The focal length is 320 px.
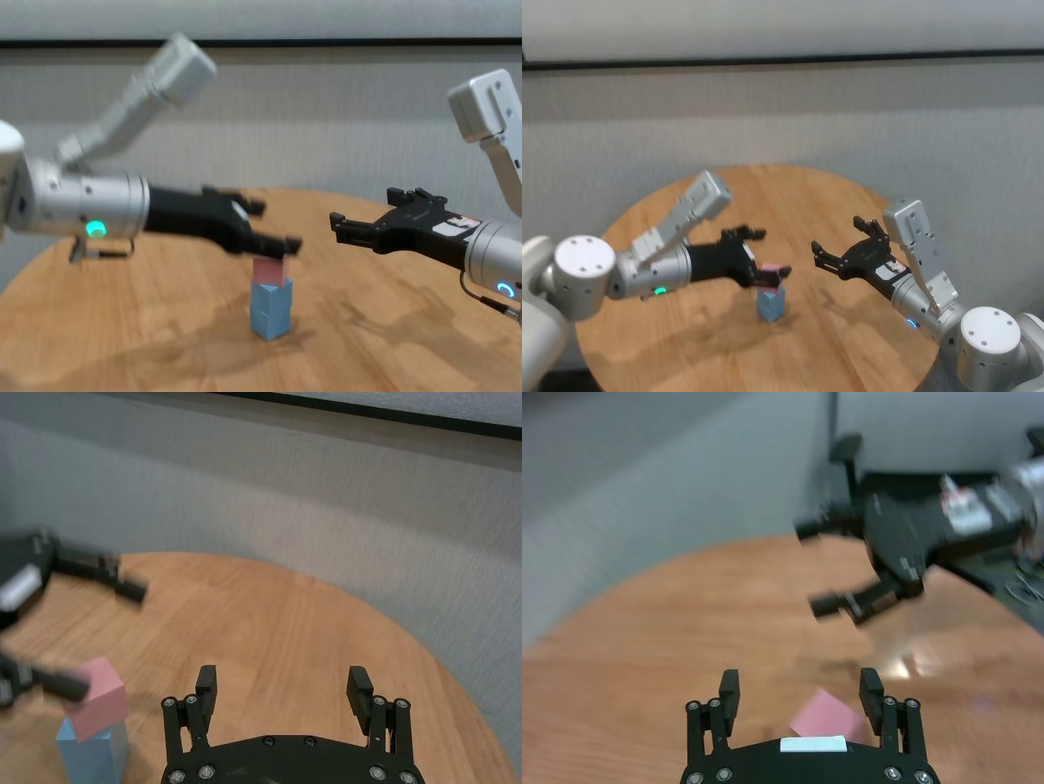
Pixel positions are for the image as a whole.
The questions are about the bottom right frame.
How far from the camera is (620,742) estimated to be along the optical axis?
0.934ft

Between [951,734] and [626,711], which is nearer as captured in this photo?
[951,734]

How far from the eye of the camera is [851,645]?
1.050ft

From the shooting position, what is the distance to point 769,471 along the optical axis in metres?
0.856

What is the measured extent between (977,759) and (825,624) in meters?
0.171

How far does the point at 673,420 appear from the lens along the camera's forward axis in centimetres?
52.9

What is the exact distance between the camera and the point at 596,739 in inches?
11.44

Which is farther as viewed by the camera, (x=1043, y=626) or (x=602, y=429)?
(x=1043, y=626)

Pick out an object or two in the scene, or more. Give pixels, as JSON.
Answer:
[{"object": "pink cube", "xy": [828, 716]}]

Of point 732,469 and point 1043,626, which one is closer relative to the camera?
point 732,469

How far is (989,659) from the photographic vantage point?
285mm

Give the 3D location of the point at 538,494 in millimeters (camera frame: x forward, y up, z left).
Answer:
(370, 113, 282)

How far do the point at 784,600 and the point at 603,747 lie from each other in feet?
0.750

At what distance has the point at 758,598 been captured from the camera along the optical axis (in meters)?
0.389

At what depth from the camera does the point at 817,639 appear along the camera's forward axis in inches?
13.05

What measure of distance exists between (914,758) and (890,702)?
4.7 centimetres

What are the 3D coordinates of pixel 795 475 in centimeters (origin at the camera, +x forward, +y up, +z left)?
(101.6, 36.7, -5.2)

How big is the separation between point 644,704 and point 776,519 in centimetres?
73.2
